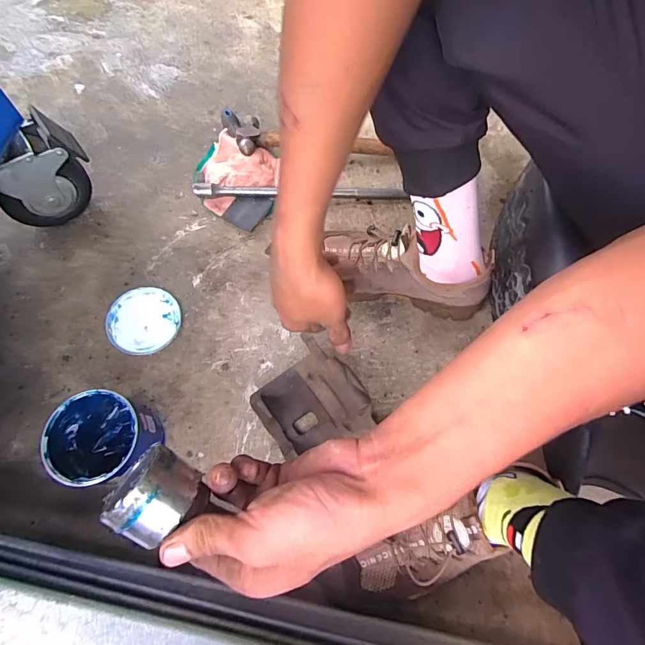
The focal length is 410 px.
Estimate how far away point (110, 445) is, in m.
0.449
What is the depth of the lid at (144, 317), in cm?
60.1
